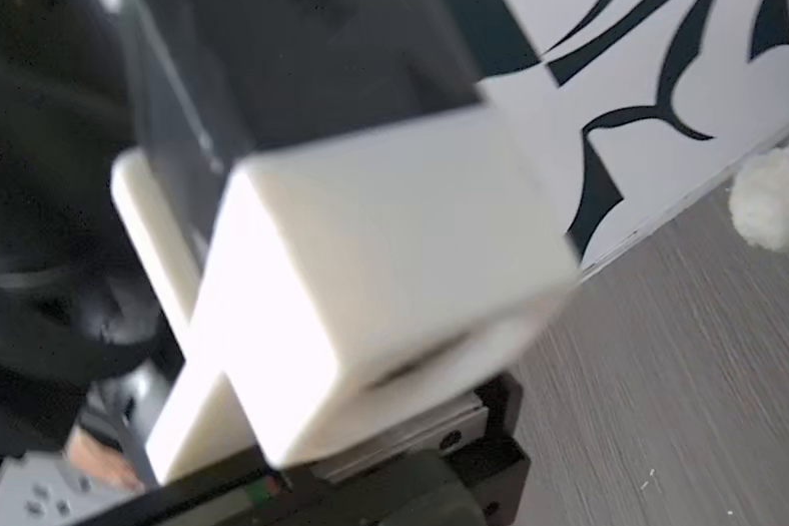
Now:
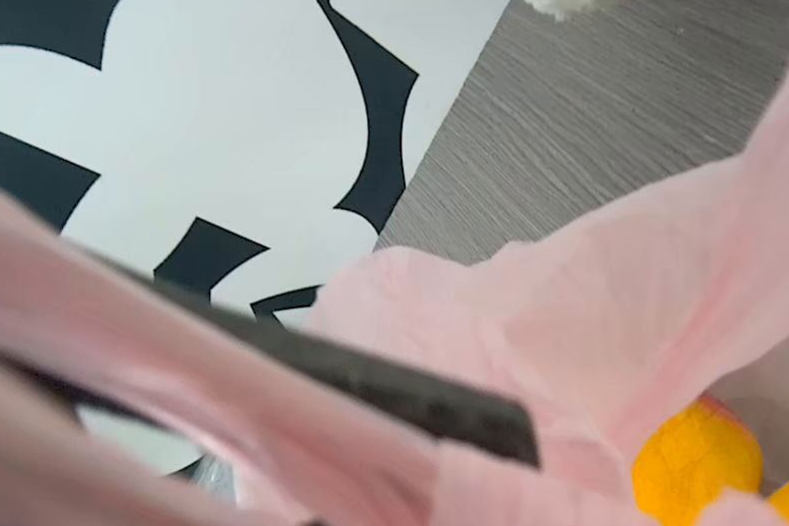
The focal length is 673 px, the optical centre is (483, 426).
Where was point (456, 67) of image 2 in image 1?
[657, 203]
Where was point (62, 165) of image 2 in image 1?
hidden
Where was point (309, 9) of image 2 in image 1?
[581, 133]
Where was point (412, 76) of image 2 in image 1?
[617, 198]
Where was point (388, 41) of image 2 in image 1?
[612, 171]
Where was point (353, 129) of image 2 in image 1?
[570, 216]
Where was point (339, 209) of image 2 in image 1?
hidden
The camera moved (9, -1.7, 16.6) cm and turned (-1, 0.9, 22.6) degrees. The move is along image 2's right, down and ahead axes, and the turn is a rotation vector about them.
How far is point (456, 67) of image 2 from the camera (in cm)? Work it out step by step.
Match in image 1: (657, 203)
Lens distortion: small, but non-square pixels can throw off triangulation
Estimated depth ≈ 51.3 cm
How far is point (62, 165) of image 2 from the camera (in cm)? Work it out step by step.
Match in image 1: hidden, so can't triangulate
Estimated depth ≈ 43.3 cm
